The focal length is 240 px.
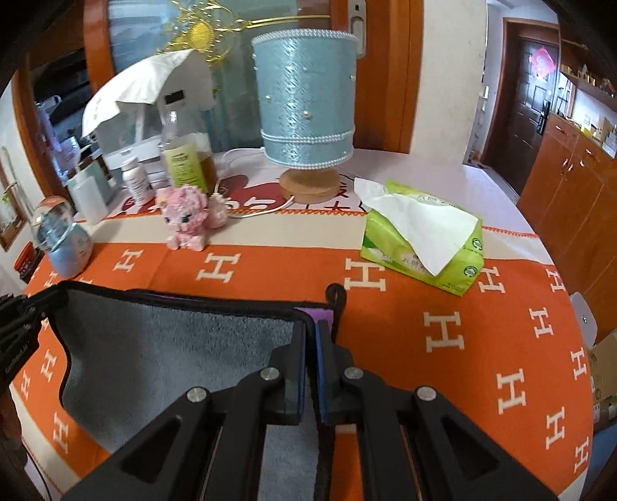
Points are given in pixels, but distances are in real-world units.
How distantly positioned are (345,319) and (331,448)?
123 millimetres

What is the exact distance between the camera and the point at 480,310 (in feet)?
0.714

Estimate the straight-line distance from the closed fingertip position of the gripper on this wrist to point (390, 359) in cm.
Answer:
11.1

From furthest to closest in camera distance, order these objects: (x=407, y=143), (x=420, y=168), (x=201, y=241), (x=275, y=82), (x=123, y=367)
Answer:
(x=407, y=143), (x=420, y=168), (x=201, y=241), (x=275, y=82), (x=123, y=367)

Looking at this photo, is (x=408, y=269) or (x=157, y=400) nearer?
(x=157, y=400)

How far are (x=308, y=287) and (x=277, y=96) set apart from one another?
0.757ft

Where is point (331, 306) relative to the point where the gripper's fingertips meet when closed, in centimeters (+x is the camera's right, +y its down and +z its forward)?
(2.0, 0.3, 9.4)

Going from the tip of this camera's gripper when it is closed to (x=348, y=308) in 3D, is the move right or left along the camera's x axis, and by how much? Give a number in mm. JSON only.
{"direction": "right", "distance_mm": 38}

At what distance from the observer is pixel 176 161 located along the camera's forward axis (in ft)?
0.926

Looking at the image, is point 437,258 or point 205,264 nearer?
point 437,258

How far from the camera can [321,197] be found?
0.347 metres

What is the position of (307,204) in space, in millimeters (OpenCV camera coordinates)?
(-2, -93, 351)

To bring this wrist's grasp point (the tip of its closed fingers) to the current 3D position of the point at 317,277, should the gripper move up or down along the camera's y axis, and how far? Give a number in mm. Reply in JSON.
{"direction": "up", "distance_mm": 23}

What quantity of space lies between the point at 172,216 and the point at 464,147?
0.643 meters

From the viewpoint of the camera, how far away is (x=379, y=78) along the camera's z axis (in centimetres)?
36.7

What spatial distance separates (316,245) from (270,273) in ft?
0.221

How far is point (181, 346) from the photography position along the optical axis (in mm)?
157

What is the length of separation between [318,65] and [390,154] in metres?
0.337

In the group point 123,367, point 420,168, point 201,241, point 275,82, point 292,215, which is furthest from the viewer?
point 420,168

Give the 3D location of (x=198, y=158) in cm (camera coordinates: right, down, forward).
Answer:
(-16.4, -15.8, 29.5)

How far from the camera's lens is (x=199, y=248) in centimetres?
28.9

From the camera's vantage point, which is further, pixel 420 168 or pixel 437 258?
pixel 420 168

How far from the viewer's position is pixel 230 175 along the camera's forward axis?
432mm

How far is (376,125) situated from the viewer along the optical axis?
1.486 feet

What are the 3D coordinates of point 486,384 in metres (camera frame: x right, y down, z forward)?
(0.176, 0.119, 0.163)

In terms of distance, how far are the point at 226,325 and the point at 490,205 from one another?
48.7cm

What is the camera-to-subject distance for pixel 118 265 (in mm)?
283
